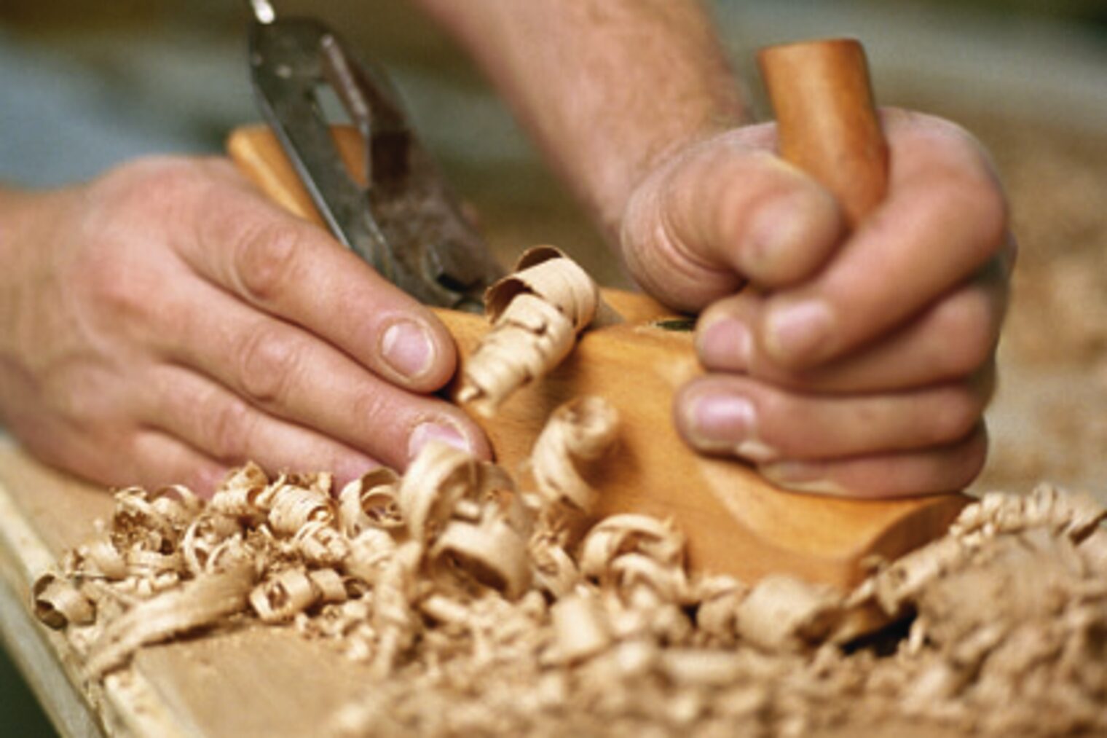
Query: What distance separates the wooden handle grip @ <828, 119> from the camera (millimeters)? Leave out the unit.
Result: 437
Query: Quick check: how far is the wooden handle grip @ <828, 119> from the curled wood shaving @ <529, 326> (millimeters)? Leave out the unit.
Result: 86
